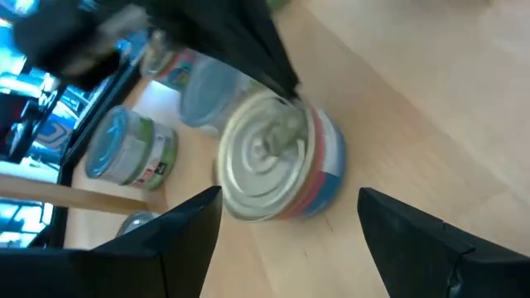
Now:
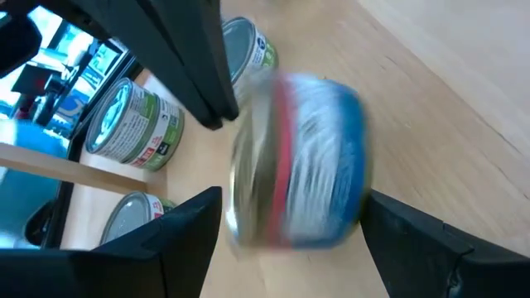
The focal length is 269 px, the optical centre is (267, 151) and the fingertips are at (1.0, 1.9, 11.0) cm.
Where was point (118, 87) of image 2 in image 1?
[111, 114]
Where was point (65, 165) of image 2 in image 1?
[58, 190]
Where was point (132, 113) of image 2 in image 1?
[130, 139]
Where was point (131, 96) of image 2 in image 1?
[127, 123]
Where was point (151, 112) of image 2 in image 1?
[148, 135]
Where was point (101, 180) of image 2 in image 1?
[98, 203]
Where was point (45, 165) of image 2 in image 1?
[36, 191]
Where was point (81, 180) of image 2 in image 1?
[77, 204]
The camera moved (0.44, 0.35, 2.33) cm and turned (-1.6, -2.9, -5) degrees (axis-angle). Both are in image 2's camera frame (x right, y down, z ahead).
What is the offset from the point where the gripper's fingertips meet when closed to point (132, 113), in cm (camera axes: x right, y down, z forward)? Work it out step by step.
Match in image 1: (130, 139)
Lens distortion: small
Corrected for the turn = (130, 139) rotated by (1.6, 2.9, 5) degrees = (148, 121)
Disparity in x = 148 - 132 = 16 px
Pixels from centre = 148 - 267 = -119 px
Depth = (focal length * move right - pixels from centre * move ahead) / disparity = (269 * 0.44 - (-119) * 2.33) / 16 = (118.36 - (-277.27)) / 16 = 395.63 / 16 = 24.7 cm
Right of the camera = (x - centre x) * depth / focal length = (132 - 267) * 24.7 / 269 = -12.4 cm
Down from the camera = (y - centre y) * depth / focal length = (113 - 151) * 24.7 / 269 = -3.5 cm
From the fingertips = (right, down, depth) - fingertips = (-12.4, -3.5, 24.7) - (1.0, 1.9, 11.0) = (-13.4, -5.4, 13.7) cm
Between the fingers? no
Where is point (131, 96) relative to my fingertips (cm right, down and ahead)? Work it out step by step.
Match in image 1: (127, 123)
Lens distortion: small
Corrected for the turn = (127, 123) rotated by (1.6, 2.9, 5) degrees = (147, 105)
Disparity in x = 147 - 131 = 16 px
Pixels from centre = 147 - 267 = -120 px
Depth = (focal length * move right - pixels from centre * move ahead) / disparity = (269 * 0.44 - (-120) * 2.33) / 16 = (118.36 - (-279.6)) / 16 = 397.96 / 16 = 24.9 cm
Right of the camera ≈ -12.7 cm
Down from the camera ≈ -5.2 cm
From the fingertips = (right, down, depth) - fingertips = (-12.7, -5.2, 24.9) - (1.0, 1.9, 11.0) = (-13.7, -7.1, 13.9) cm
Between the fingers? no
